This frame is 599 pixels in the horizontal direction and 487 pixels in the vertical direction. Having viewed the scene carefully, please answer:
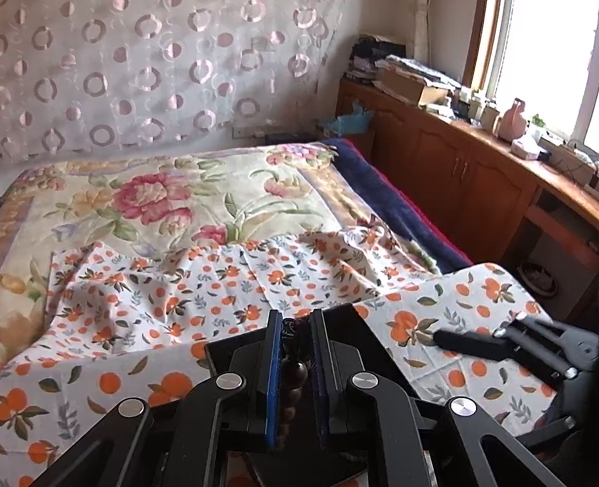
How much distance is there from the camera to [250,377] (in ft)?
0.258

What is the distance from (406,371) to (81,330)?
0.555m

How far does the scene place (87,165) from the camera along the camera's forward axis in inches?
40.73

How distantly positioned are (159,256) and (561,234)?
1.396 meters

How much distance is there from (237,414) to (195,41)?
1.961 metres

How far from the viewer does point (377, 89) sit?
1.788m

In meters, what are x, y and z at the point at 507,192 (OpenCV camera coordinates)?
(0.901, -0.219, 1.149)

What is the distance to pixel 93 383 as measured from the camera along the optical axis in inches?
8.69

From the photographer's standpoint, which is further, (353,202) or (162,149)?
(162,149)

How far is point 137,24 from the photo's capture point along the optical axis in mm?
1279

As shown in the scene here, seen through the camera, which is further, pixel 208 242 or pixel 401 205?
pixel 401 205

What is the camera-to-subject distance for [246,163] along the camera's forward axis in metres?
1.189

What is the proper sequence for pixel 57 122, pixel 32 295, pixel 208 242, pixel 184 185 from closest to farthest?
pixel 32 295 → pixel 208 242 → pixel 184 185 → pixel 57 122

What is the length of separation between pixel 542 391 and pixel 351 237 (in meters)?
0.625

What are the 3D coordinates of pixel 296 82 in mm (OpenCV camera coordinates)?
(-15, -1050, 1889)

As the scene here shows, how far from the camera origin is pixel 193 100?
172.2 centimetres

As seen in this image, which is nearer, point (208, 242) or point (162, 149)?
point (208, 242)

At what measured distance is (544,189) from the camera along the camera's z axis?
99.6 centimetres

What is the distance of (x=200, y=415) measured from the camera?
0.060 meters

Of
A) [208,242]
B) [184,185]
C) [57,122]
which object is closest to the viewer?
[208,242]

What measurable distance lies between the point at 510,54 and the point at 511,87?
0.708 ft

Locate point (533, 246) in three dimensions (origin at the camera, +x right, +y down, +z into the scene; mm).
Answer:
(1243, 19, 1355)

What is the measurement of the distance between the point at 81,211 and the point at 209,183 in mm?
451
